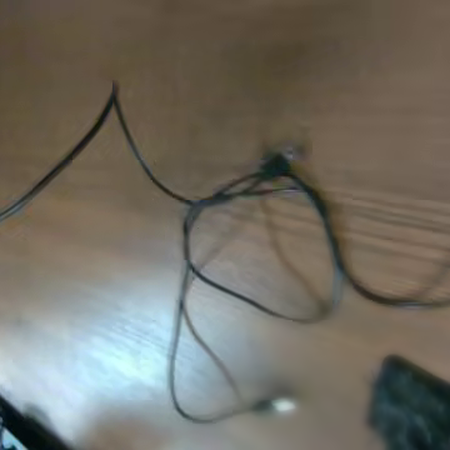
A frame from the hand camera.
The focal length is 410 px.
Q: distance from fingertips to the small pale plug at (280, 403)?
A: 25 cm.
